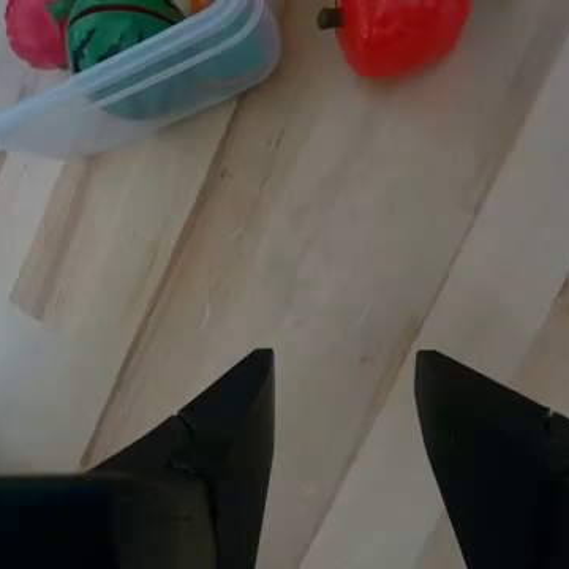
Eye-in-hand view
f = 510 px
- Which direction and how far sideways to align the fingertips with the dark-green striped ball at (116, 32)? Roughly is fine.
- left by 10 centimeters
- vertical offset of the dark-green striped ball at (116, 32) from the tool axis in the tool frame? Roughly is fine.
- up by 9 centimeters
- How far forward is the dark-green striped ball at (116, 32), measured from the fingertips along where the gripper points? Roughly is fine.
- 16 centimeters
